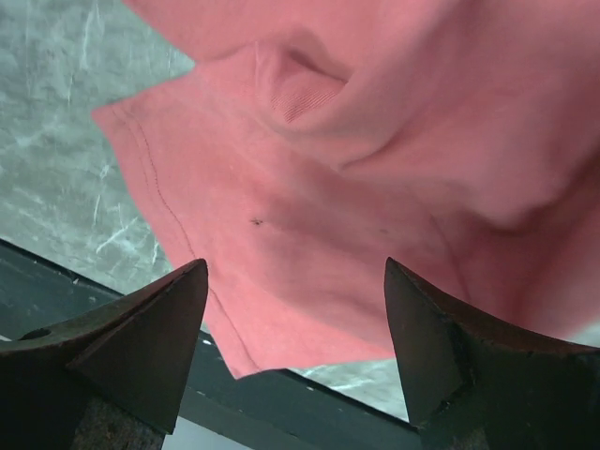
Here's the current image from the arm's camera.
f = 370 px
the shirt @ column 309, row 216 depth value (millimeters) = 176
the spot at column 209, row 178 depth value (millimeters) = 184
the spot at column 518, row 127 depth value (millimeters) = 126
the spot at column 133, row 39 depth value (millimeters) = 156
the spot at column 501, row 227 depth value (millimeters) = 147
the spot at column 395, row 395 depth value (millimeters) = 235
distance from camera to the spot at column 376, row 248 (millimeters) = 178
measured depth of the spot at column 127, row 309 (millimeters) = 92
